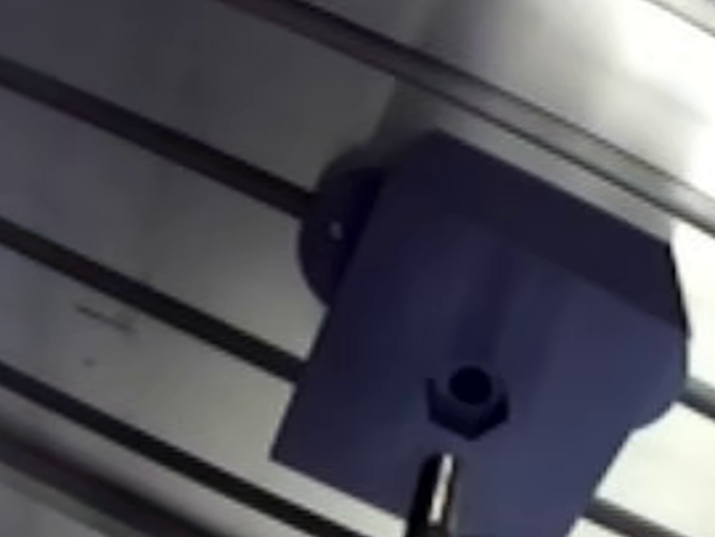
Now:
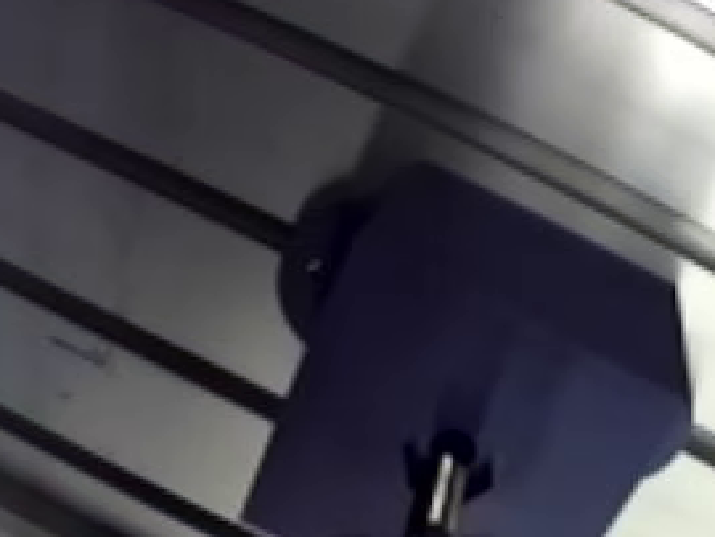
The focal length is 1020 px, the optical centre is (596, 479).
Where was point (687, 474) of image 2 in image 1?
[681, 424]
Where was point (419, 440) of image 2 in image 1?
[438, 381]
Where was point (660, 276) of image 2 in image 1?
[656, 236]
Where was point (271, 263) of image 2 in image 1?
[291, 229]
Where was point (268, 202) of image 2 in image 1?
[288, 171]
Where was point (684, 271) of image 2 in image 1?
[678, 231]
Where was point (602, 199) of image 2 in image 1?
[601, 165]
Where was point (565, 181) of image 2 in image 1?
[566, 148]
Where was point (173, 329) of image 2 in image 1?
[194, 293]
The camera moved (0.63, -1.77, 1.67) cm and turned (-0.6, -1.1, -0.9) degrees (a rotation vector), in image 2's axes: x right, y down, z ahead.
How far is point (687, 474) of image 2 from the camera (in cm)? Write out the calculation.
In image 1: (681, 424)
Lens distortion: small
With the camera's turn undone = (681, 424) rotated by (0.6, 1.1, 0.9) degrees = (702, 415)
Parallax in y = 415 − 474 = -59 px
Pixels from centre = 415 − 479 = -64 px
Depth = (focal length × move down − pixels from centre × move ahead) / parallax = (1020 × (-1.77) − (-64) × 1.67) / (-59) = (-1805.4 − (-106.88)) / (-59) = -1698.52 / (-59) = 28.8 cm
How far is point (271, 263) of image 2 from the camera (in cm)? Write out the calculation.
In image 1: (291, 229)
Lens distortion: too large to triangulate
Estimated depth ≈ 26.3 cm
